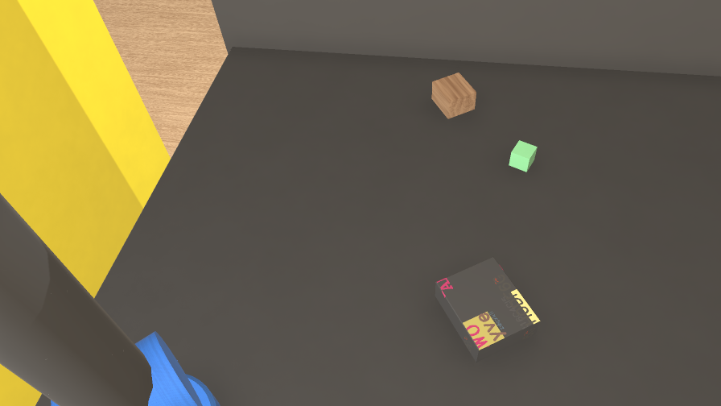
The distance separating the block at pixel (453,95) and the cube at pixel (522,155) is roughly 0.133 metres.
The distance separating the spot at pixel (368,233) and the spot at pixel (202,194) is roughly 0.226 metres.
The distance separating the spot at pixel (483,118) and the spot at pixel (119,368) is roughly 0.562 metres.
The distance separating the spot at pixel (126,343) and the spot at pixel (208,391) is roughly 0.154 metres.
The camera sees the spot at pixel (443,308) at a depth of 0.603 metres.
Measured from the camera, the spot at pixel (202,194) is 0.734 metres away.
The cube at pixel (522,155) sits 0.701 metres from the camera.
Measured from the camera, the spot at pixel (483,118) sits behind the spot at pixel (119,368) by 0.390 metres.
